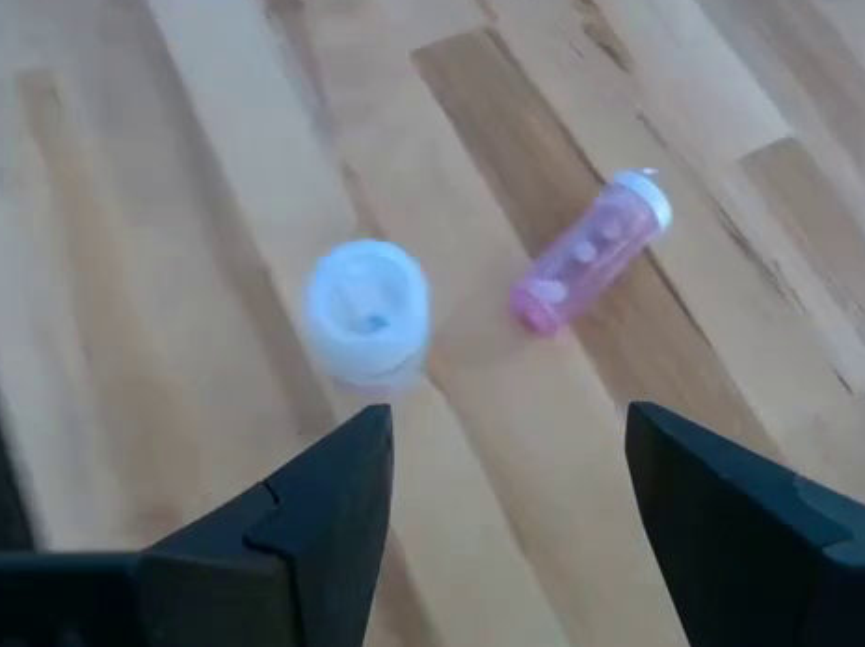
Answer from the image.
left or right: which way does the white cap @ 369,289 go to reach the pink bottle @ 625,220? Right.
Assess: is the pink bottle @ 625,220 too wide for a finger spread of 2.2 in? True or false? False.
